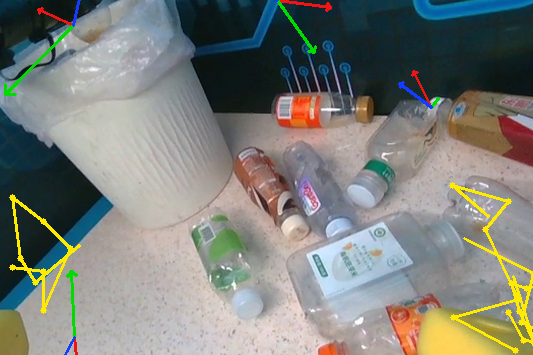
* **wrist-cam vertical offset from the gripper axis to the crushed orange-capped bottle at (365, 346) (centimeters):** down by 19.8
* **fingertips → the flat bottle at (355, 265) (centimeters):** 32.7
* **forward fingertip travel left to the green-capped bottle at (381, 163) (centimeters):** 37.3
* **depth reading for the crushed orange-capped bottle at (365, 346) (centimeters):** 33.2
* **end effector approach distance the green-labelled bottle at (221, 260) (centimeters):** 30.5
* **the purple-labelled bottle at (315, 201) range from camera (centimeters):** 47.2
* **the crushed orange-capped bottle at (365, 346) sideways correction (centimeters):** right by 12.5
